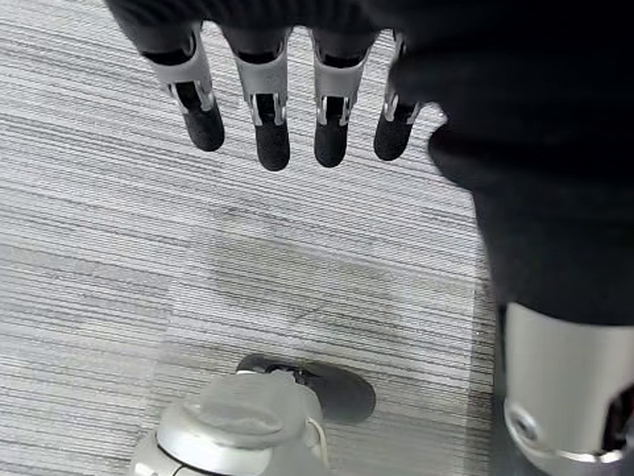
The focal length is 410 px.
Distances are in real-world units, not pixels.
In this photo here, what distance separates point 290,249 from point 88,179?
28.1cm

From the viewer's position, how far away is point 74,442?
487mm

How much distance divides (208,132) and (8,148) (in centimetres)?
52.1

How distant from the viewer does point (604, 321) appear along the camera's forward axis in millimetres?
70

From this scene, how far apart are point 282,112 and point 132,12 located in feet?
0.322

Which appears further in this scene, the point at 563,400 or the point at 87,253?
the point at 87,253

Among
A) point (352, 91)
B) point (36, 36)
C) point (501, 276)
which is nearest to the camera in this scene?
point (501, 276)

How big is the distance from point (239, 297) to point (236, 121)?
0.247 metres

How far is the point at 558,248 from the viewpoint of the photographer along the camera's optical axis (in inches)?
2.62

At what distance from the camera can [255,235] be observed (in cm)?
55.9

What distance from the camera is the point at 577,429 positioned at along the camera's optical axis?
0.282 feet

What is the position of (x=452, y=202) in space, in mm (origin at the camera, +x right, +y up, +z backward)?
(200, 53, -610)

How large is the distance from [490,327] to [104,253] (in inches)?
20.79

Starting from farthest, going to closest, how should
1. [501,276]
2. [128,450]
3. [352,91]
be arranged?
[128,450] > [352,91] > [501,276]

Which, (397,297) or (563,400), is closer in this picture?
(563,400)

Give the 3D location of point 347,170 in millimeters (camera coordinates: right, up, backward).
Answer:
(44, 97, -596)

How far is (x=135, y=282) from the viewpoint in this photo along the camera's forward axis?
528mm

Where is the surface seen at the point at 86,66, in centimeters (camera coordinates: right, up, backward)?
(-31.9, 23.7, -57.4)

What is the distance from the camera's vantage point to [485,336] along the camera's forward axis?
575 millimetres

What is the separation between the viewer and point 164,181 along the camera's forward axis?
0.557 metres

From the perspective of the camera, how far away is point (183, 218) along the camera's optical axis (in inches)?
21.70

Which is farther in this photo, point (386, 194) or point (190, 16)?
point (386, 194)

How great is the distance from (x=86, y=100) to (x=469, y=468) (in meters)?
0.705
